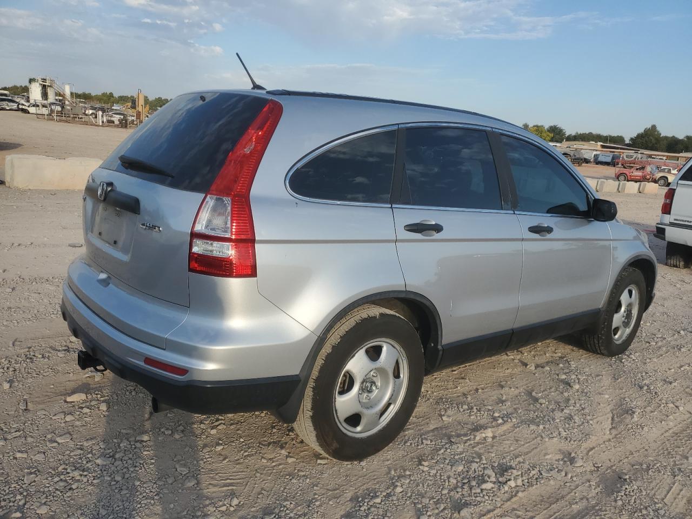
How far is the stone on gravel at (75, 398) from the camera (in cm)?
341.4
